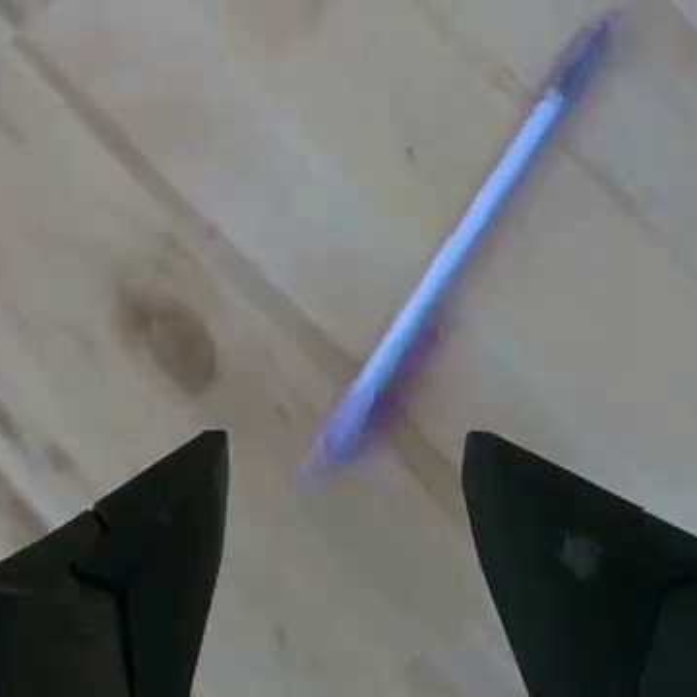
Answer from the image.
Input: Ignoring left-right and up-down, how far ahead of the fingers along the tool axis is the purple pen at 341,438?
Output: 56 mm.
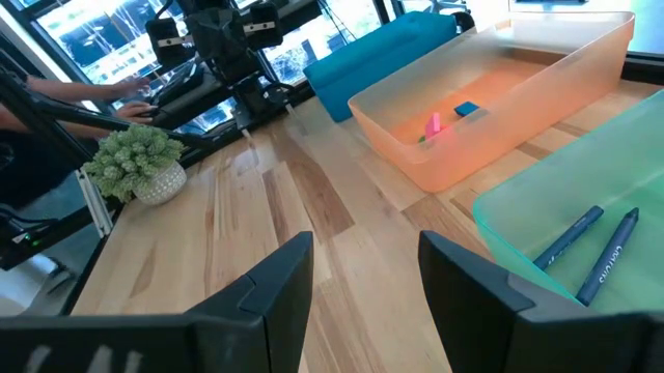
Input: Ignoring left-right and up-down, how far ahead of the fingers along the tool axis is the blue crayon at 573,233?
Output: 116 mm.
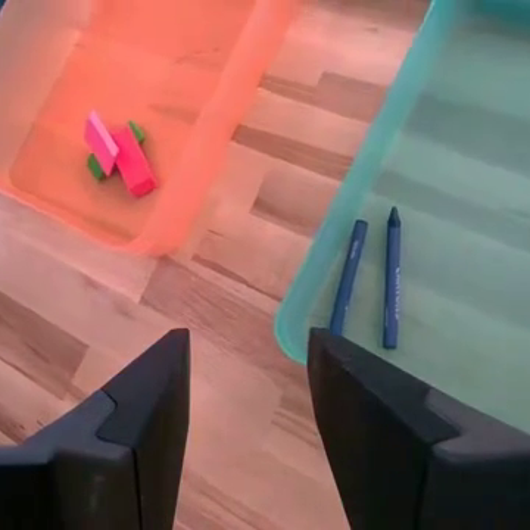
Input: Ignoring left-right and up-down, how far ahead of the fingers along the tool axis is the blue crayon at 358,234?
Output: 195 mm.
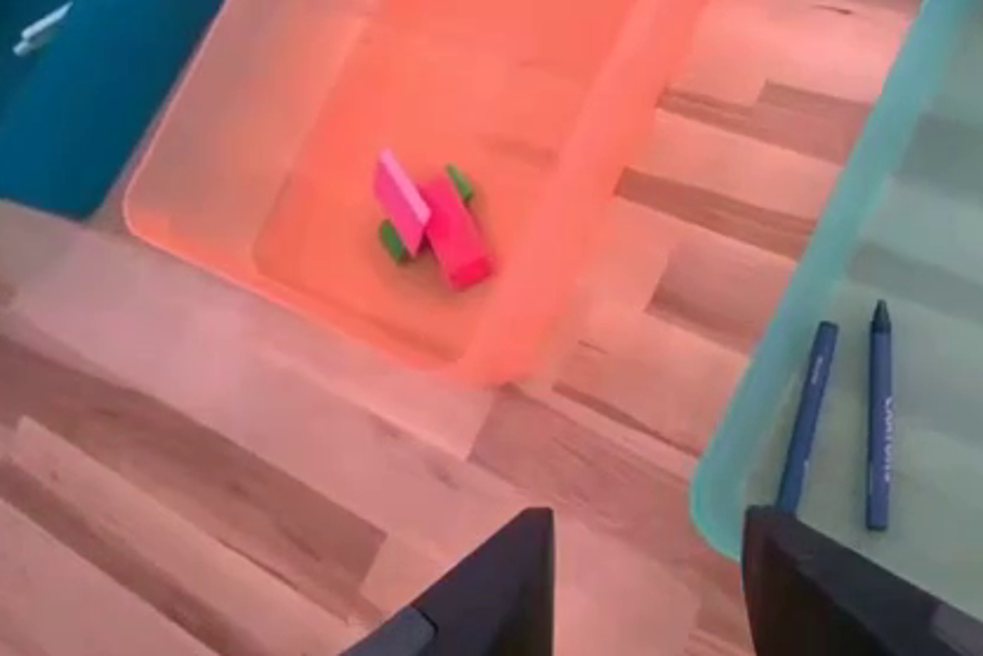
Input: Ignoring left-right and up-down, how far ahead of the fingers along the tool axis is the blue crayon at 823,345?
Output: 191 mm.
